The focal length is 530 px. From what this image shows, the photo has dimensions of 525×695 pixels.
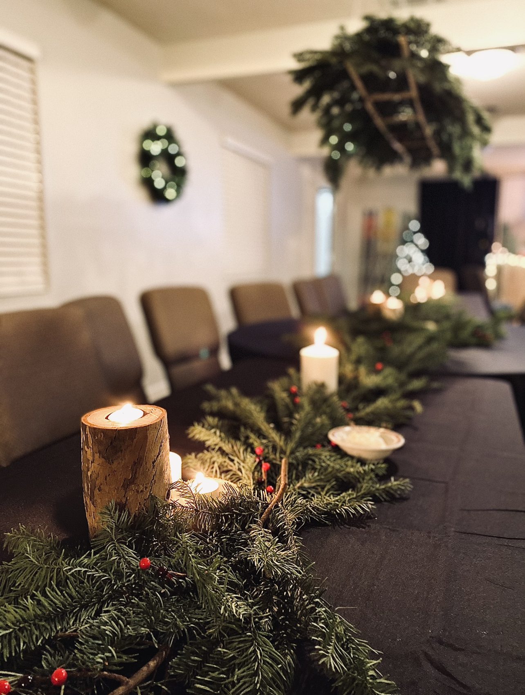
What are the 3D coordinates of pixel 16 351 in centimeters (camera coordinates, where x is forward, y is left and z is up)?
(108, 50, -1)

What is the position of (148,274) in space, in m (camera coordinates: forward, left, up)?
(3.76, 0.81, 0.51)

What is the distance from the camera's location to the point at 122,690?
387 mm

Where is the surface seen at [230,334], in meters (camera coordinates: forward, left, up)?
(2.04, 0.12, 0.05)

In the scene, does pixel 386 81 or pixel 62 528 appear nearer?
pixel 62 528

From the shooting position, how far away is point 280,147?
6.01m

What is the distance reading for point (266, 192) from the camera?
571 centimetres

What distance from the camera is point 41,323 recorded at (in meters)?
1.18

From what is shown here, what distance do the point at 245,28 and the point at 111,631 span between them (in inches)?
143

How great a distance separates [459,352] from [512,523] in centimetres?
129

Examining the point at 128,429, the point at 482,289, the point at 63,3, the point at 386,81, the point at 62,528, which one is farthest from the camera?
the point at 482,289

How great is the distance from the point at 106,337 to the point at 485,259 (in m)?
8.25

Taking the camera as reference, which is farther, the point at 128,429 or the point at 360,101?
the point at 360,101

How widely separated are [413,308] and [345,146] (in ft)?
2.96

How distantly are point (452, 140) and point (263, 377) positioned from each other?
176 cm

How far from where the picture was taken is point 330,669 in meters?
0.41

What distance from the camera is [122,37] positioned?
334 cm

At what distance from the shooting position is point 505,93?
15.3ft

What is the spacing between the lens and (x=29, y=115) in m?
2.71

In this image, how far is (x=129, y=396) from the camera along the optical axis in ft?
5.10

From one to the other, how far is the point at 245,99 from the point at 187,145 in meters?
1.28

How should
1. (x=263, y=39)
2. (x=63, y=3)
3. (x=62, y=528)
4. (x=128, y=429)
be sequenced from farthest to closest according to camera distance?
(x=263, y=39) → (x=63, y=3) → (x=62, y=528) → (x=128, y=429)

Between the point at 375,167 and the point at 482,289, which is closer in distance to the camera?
the point at 375,167
